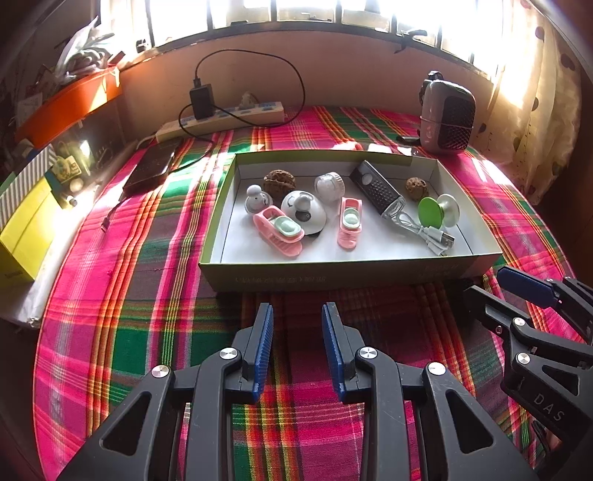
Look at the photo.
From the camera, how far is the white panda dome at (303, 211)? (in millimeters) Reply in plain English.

185 mm.

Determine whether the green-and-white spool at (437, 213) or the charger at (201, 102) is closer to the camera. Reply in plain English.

Closer: the green-and-white spool

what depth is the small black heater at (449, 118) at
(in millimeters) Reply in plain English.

Roughly 253 mm.

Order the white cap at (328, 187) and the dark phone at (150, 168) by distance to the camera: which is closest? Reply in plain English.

The white cap is the nearer one.

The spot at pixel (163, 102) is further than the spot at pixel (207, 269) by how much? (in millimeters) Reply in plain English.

245 mm behind.

